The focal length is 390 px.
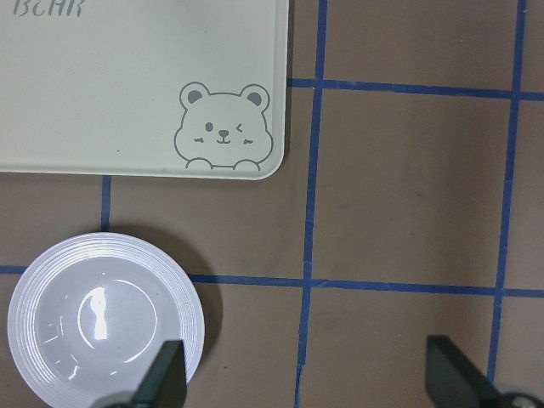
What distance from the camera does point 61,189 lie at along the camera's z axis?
0.467 m

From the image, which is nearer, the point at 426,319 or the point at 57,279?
the point at 57,279

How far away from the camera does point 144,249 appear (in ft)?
1.454

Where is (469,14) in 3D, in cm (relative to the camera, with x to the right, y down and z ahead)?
(22.8, -22.1, 46.4)

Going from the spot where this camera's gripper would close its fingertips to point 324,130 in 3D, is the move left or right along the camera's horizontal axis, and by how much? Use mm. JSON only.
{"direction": "right", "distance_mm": 45}

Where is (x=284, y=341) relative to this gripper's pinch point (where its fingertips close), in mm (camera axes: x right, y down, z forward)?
(-2, 112, 324)

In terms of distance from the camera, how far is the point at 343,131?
470mm

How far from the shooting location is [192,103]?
463 mm

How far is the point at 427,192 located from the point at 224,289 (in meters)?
0.273

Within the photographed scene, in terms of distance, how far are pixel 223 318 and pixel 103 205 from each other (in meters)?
0.199

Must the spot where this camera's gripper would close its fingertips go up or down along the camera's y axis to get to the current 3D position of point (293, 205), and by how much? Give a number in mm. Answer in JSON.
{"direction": "up", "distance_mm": 55}

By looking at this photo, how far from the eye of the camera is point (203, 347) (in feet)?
1.496

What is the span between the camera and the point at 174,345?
0.139 metres

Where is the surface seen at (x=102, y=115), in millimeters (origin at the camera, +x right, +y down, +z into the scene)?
(-205, -101, 461)

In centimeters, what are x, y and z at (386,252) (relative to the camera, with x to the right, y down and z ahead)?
(13.3, 6.2, 48.0)

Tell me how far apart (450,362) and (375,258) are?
36.0 centimetres

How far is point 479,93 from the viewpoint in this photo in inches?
18.49

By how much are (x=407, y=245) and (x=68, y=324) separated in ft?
1.369

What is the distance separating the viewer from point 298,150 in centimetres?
47.0

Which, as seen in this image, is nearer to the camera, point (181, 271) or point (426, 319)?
point (181, 271)

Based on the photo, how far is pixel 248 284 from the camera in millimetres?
479

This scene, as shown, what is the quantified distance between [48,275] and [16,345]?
0.089 meters

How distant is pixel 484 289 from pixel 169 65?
468 mm

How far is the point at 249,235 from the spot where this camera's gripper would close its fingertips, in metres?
0.319
